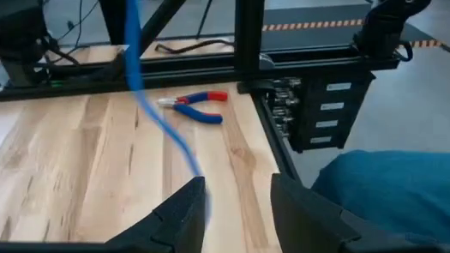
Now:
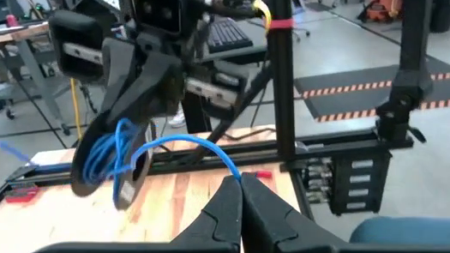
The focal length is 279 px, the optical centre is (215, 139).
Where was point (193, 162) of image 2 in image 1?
[113, 77]
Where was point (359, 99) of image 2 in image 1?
[305, 36]
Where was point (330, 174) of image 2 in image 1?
[296, 101]
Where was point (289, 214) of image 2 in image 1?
on the gripper
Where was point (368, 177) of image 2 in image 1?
[341, 104]
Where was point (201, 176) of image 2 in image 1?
[127, 99]
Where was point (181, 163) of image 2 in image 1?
[95, 79]
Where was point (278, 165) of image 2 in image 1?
[234, 84]
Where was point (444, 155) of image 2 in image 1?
[379, 96]
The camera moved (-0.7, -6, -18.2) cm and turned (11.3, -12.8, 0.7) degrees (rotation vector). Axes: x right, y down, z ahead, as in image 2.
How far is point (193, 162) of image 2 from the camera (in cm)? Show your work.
Match in image 1: (113, 77)
Lens distortion: small
With the camera's turn undone = (113, 77) rotated by (-11.3, 12.8, -0.7) degrees = (181, 136)
Disparity in y = 136 - 162 = -26 px
Pixels from centre = 136 - 139 = -3 px
Depth = (focal length * move down - pixels from centre * move ahead) / disparity = (279 * (-6) - (-3) * (-18.2)) / (-26) = (-1674 - 54.6) / (-26) = -1728.6 / (-26) = 66.5 cm
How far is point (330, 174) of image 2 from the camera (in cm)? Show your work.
Match in image 1: (296, 101)
Lens distortion: small
With the camera's turn undone = (296, 101) rotated by (-11.3, 12.8, -0.7) degrees = (369, 154)
Disparity in x = 369 - 330 = 39 px
Pixels from centre = 369 - 215 = 154 px
Depth = (focal length * move right - pixels from centre * move ahead) / disparity = (279 * (-0.7) - 154 * (-18.2)) / 39 = (-195.3 - (-2802.8)) / 39 = 2607.5 / 39 = 66.9 cm
